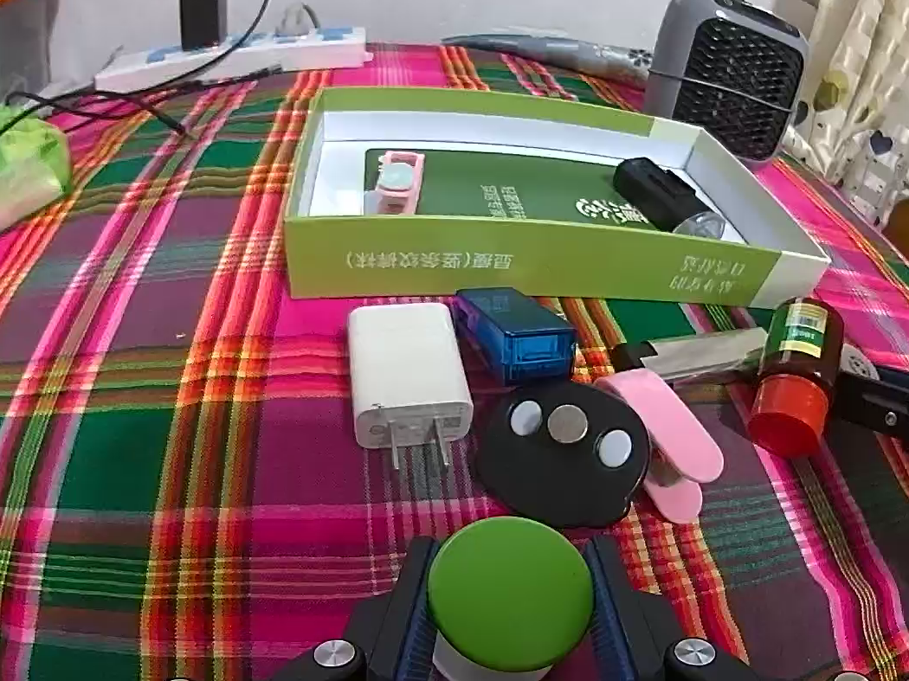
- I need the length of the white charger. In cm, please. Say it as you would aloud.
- Four centimetres.
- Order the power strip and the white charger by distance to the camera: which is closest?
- The white charger.
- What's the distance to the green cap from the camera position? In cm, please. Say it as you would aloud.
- Ten centimetres.
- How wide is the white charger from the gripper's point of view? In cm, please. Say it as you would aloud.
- Three centimetres.
